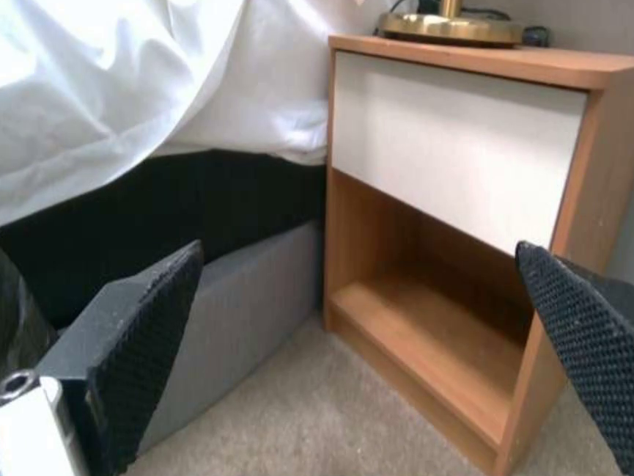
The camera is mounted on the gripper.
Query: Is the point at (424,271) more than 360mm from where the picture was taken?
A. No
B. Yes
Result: B
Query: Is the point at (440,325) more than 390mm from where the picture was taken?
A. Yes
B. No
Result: A
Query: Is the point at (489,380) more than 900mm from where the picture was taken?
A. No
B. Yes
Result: A
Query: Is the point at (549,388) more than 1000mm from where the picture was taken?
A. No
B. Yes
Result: A
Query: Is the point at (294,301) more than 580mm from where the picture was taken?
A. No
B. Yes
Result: B
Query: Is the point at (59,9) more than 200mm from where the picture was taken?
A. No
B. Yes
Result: B
